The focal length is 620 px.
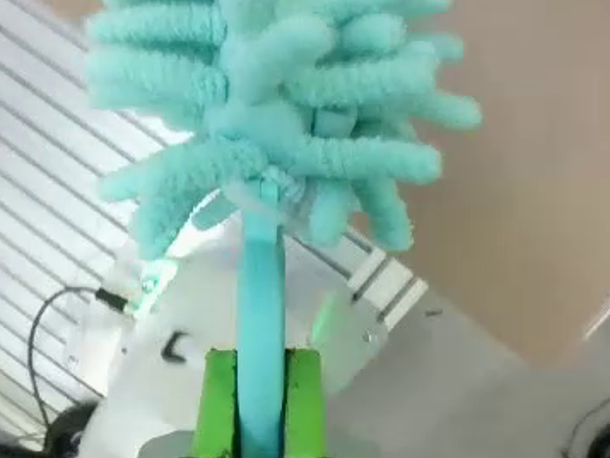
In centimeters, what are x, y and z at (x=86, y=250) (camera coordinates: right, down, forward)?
(-20.7, 2.0, 56.2)

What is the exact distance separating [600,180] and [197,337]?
281 mm

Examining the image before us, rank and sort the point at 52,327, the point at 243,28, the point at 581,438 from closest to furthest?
the point at 243,28 → the point at 52,327 → the point at 581,438

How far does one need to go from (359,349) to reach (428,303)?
803 mm

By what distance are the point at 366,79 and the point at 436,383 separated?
134.9 cm

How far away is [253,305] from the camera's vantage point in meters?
0.12

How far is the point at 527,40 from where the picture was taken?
330 millimetres

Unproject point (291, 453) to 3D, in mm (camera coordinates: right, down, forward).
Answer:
(-2, 41, 109)

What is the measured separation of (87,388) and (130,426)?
1.040ft

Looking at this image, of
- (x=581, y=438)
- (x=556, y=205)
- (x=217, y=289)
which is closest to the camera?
(x=556, y=205)

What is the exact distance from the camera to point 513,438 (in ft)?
4.57

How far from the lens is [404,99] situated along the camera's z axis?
0.11 metres

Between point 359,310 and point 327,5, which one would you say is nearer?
point 327,5

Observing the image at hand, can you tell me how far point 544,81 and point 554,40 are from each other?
25 millimetres

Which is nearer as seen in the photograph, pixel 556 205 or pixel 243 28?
pixel 243 28

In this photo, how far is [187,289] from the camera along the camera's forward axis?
476 millimetres

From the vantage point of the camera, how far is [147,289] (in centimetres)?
53.7

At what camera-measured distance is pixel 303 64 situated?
101mm

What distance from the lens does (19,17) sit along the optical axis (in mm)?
498

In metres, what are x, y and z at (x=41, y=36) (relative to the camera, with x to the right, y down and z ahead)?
(-0.233, -0.175, 0.501)

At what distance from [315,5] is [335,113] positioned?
0.064 ft

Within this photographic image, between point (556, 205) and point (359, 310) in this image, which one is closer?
point (556, 205)

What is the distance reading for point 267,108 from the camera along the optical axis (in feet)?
0.34
